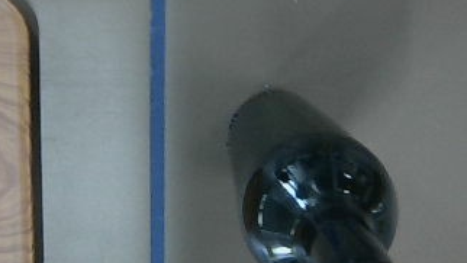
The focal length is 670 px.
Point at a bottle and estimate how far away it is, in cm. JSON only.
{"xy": [318, 196], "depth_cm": 28.6}
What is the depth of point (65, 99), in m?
0.444
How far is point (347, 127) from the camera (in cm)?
45.8
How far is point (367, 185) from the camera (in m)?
0.296
